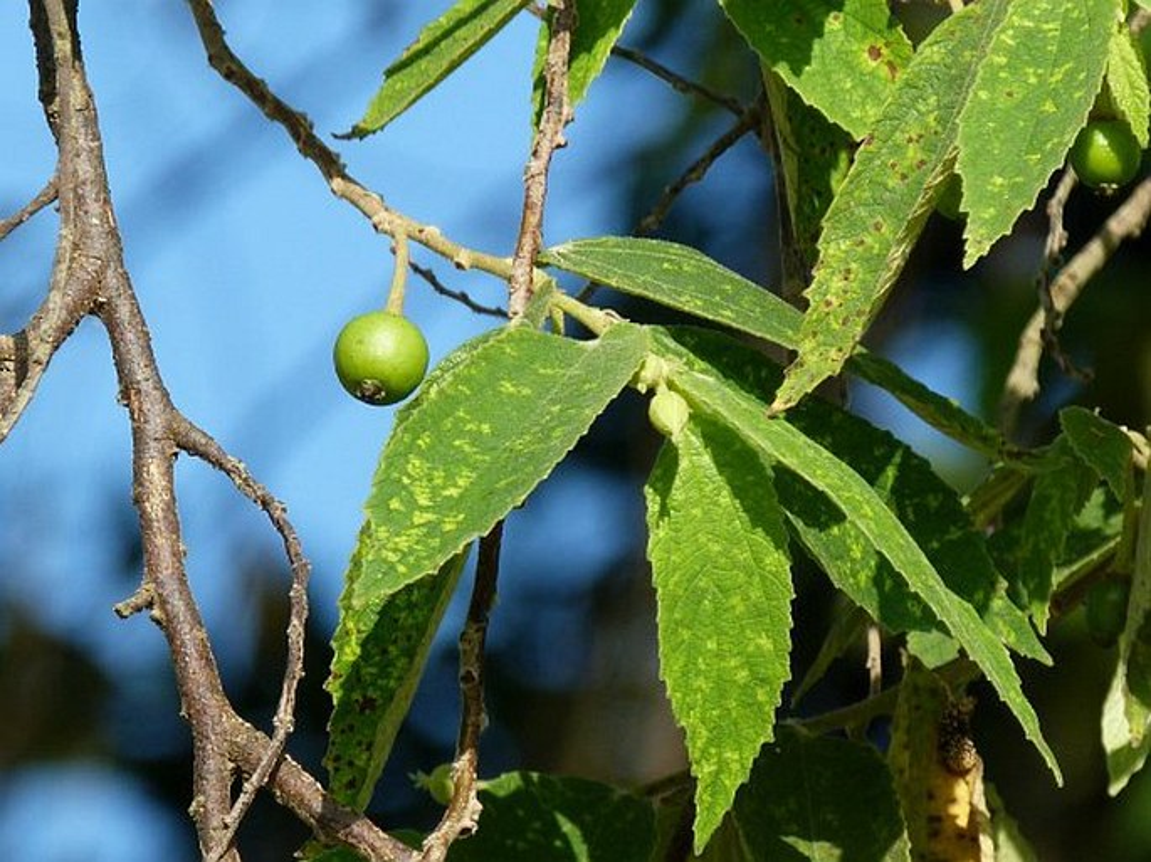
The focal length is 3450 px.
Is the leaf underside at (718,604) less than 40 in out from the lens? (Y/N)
Y

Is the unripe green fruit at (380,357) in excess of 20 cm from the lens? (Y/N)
Y

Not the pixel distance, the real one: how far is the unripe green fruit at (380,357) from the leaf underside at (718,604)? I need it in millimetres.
69 mm

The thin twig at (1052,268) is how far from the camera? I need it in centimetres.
56.6 cm

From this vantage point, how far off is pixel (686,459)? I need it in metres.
0.401 m

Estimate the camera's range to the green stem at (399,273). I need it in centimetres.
44.5 cm

